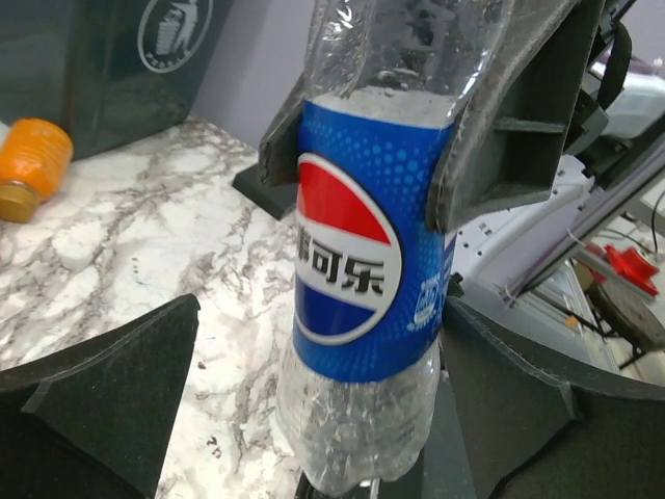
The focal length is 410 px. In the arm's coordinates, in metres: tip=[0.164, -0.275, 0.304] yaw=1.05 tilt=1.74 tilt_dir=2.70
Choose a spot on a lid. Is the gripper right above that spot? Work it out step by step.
Lid: pixel (19, 202)
Where the gripper would land: (317, 306)
Offset right in the image ≈ -0.237 m
Offset up in the image ≈ 0.253 m
Image right, in the arm's axes = (cos(yaw), sin(yaw)) = (cos(1.05), sin(1.05)) = (0.498, 0.867)
Image up, in the arm's axes = (-sin(yaw), cos(yaw)) = (-0.867, 0.498)
Move = offset right × image right + offset up × image up = -0.237 × (0.498, 0.867) + 0.253 × (-0.867, 0.498) = (-0.337, -0.079) m
Goal = tip + move = (0.164, -0.275) + (-0.337, -0.079) = (-0.173, -0.354) m
Length of the move = √((-0.337)² + (-0.079)²) = 0.346 m
Lined up (within 0.02 m)? 0.346 ≥ 0.02, so no
